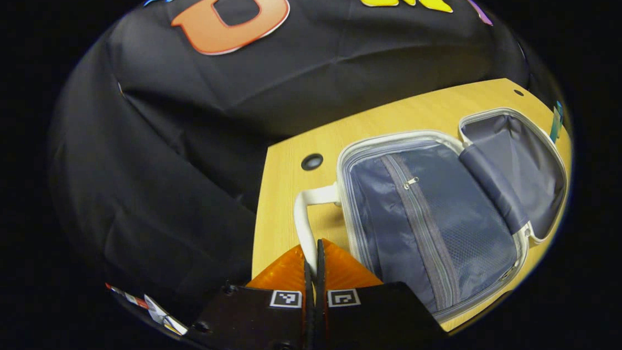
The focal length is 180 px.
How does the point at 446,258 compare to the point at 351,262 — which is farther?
the point at 446,258

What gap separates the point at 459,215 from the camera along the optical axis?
0.495 ft

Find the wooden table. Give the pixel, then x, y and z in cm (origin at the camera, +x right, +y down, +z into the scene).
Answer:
(284, 205), at (-5.2, 6.6, 33.2)

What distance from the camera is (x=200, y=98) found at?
34.4 cm

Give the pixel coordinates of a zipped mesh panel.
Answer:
(433, 227)

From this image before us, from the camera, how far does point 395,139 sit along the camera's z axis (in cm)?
23.6

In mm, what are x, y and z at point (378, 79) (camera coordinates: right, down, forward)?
(169, -270, 355)

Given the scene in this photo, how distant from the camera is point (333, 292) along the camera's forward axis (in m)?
0.065

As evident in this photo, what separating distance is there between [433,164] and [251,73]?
1.377ft

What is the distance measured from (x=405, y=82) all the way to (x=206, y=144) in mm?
594

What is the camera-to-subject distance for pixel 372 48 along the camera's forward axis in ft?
0.953

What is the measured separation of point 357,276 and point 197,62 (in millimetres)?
519

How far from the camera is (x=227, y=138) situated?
0.449 meters

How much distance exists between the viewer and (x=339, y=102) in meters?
0.404

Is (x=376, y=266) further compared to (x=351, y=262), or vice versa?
(x=376, y=266)

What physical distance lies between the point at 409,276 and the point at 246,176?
1.768ft

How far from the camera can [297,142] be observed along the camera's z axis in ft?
1.526

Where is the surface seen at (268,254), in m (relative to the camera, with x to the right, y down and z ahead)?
(-0.072, 0.154, 0.265)

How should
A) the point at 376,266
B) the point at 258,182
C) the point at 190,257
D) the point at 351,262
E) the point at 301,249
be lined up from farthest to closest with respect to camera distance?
the point at 258,182
the point at 190,257
the point at 376,266
the point at 301,249
the point at 351,262
